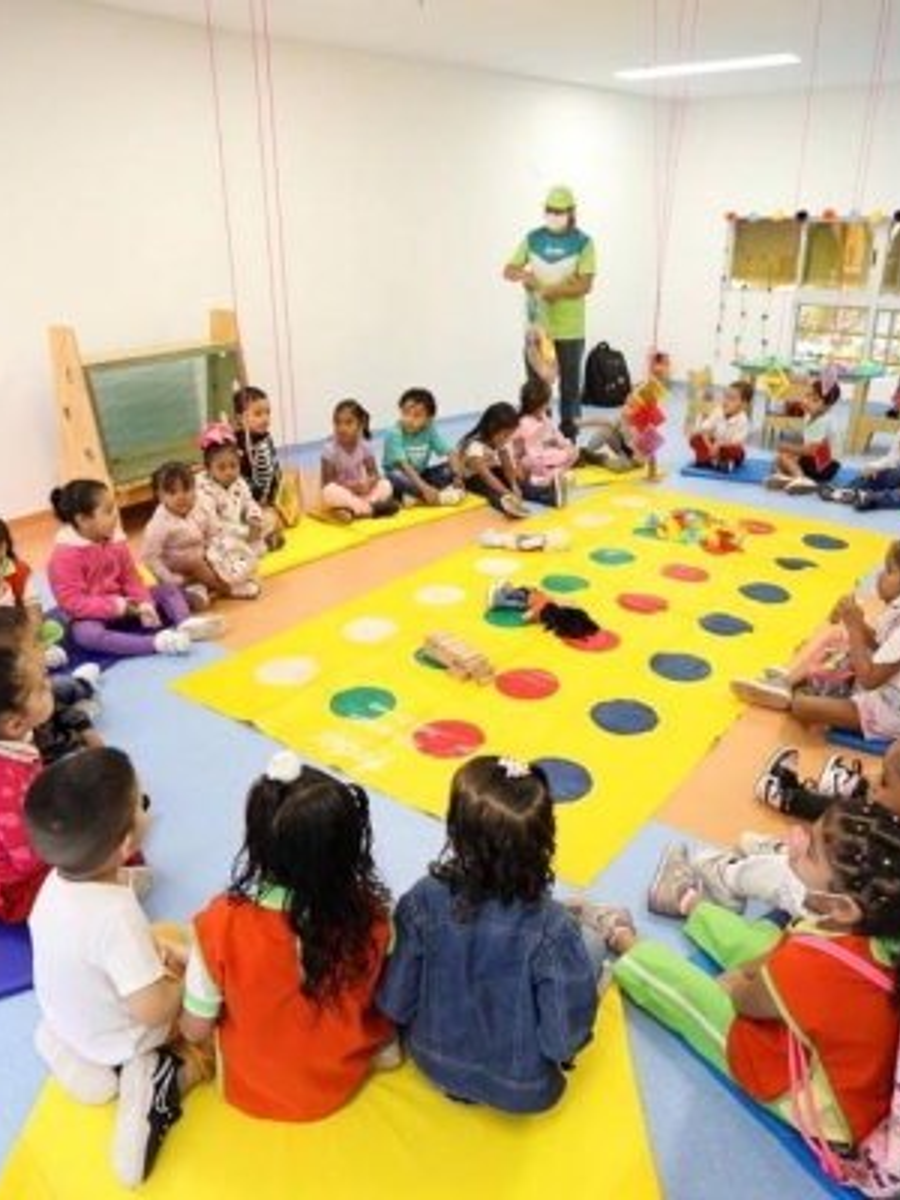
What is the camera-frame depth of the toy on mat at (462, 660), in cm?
294.7
